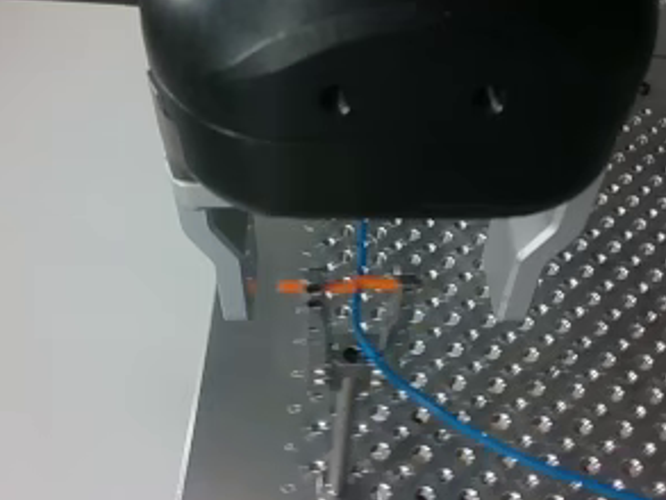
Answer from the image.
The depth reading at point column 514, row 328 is 0.38 meters.
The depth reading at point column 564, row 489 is 0.32 meters.
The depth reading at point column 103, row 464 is 0.34 meters.
